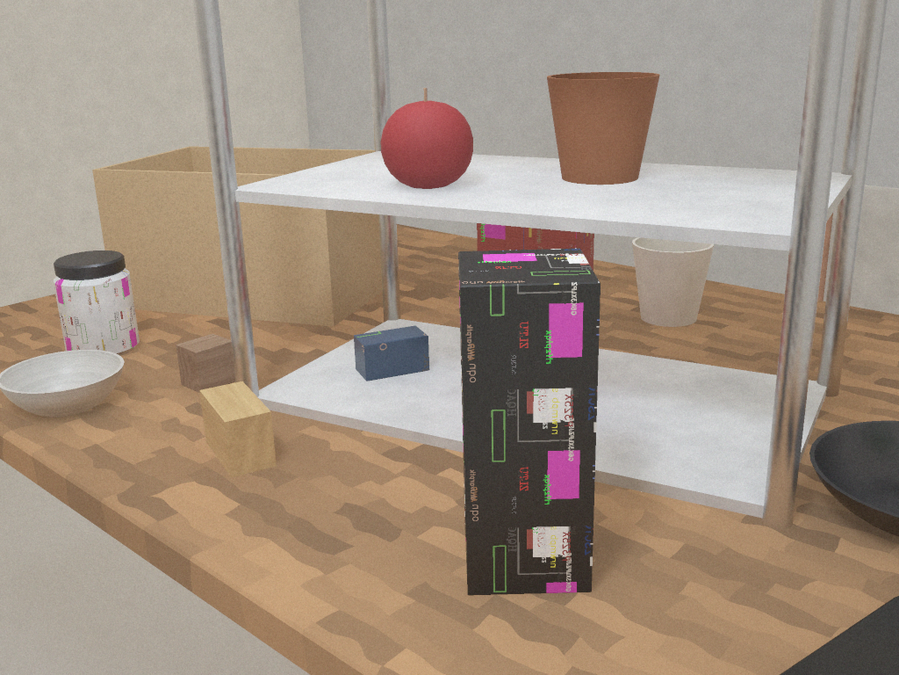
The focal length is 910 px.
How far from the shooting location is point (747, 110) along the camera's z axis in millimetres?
2842

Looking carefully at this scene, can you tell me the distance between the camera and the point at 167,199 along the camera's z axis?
1.057 metres

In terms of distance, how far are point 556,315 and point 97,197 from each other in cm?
77.6

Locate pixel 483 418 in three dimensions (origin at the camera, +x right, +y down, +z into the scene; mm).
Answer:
(19, 46, 513)

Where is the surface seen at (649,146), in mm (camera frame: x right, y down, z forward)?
(679, -649, 3109)

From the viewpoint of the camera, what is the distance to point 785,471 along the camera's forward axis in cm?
59.9

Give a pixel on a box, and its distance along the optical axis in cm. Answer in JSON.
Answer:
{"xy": [528, 418], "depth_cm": 51.3}

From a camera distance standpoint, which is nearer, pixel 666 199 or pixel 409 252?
pixel 666 199

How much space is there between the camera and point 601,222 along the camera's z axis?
617 mm

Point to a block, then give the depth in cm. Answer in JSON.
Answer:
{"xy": [205, 362], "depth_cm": 85.9}

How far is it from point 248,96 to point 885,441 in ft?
12.300

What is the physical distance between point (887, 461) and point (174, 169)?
0.932m

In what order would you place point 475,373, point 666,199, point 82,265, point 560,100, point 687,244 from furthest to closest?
point 687,244 → point 82,265 → point 560,100 → point 666,199 → point 475,373

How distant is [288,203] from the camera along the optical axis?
74.1 cm

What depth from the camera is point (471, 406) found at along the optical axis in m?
0.510

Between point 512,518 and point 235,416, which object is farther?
point 235,416

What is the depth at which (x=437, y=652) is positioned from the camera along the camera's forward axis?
50.4 centimetres

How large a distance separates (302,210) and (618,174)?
40.0cm

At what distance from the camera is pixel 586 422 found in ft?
1.686
